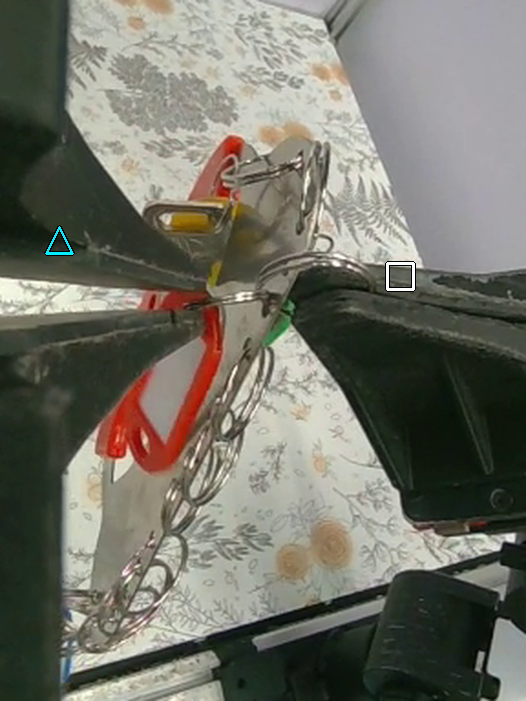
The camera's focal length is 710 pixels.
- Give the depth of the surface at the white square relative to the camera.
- 0.141 m
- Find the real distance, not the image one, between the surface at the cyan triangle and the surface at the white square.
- 0.083 m
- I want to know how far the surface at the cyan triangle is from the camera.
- 0.075 m
